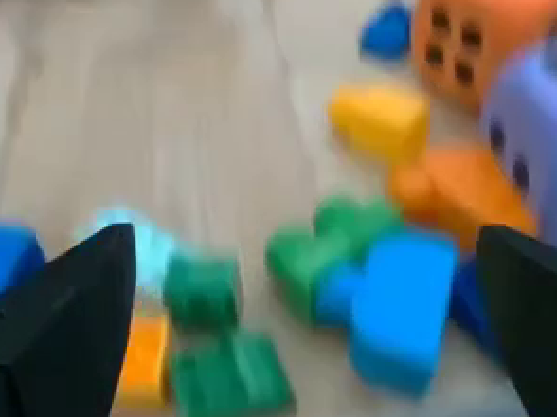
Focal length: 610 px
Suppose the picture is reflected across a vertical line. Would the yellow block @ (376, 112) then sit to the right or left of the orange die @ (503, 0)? Right.
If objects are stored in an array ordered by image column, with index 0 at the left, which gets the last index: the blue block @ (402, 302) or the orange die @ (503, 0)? The orange die.
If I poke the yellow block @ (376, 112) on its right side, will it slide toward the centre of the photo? Yes.
